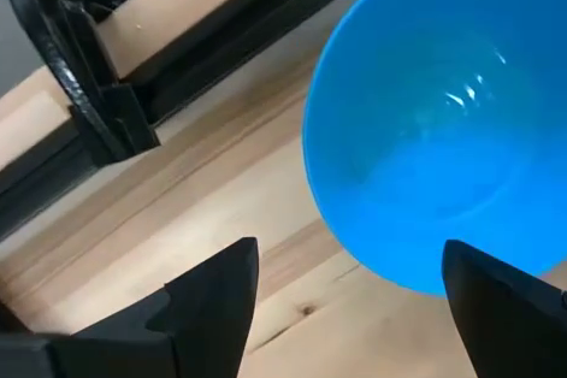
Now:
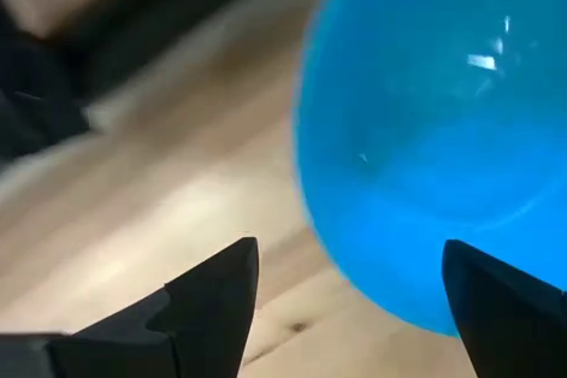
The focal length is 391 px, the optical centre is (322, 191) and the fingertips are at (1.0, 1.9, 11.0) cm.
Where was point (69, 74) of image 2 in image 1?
[143, 106]
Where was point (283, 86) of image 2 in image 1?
[294, 113]
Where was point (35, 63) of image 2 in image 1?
[122, 97]
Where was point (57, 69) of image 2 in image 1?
[136, 102]
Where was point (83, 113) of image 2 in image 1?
[155, 132]
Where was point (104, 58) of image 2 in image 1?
[167, 94]
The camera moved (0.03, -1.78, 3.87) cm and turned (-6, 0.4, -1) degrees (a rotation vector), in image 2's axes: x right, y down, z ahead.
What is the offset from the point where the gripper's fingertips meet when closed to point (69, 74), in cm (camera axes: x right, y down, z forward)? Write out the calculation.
Same point in image 1: (143, 106)
Lens distortion: small
Without the rotation = (143, 106) rotated by (6, -0.4, 1) degrees = (136, 58)
Parallax in x = 136 - 69 = 67 px
Pixels from centre = 136 - 322 = -186 px
Depth = (focal length · move right - pixels from centre · move ahead) / parallax = (391 · 0.03 - (-186) · 3.87) / 67 = (11.73 - (-719.82)) / 67 = 731.55 / 67 = 10.9 cm
Right of the camera ≈ -7.2 cm
Down from the camera ≈ -3.3 cm
From the fingertips = (right, down, depth) - fingertips = (-7.2, -3.3, 10.9) - (1.0, 1.9, 11.0) = (-8.2, -5.2, -0.1) cm
Is that point where the fingertips would close? no
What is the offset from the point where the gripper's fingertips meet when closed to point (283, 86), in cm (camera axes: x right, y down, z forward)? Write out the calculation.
Same point in image 1: (294, 113)
Lens distortion: small
Without the rotation = (294, 113) rotated by (6, -0.4, 1) degrees = (292, 69)
Parallax in y = 69 - 86 = -17 px
Pixels from centre = 69 - 191 = -122 px
Depth = (focal length · move down - pixels from centre · move ahead) / parallax = (391 · (-1.78) - (-122) · 3.87) / (-17) = (-695.98 - (-472.14)) / (-17) = -223.84 / (-17) = 13.2 cm
Right of the camera = (x - centre x) · depth / focal length = (283 - 322) · 13.2 / 391 = -1.3 cm
Down from the camera = (y - centre y) · depth / focal length = (86 - 191) · 13.2 / 391 = -3.5 cm
From the fingertips = (right, down, depth) - fingertips = (-1.3, -3.5, 13.2) - (1.0, 1.9, 11.0) = (-2.3, -5.4, 2.2) cm
Is that point where the fingertips would close? no
